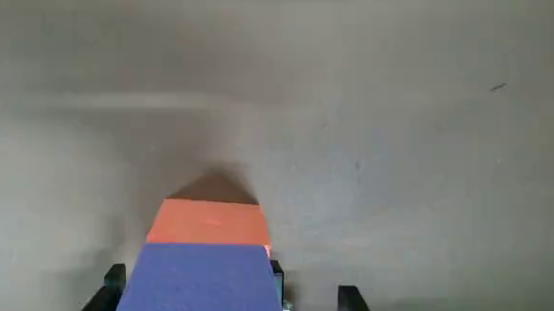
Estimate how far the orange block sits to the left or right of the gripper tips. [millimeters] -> Left 29 mm.
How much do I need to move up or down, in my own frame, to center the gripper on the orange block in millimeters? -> Up 17 mm.
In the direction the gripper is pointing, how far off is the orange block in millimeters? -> Approx. 43 mm.
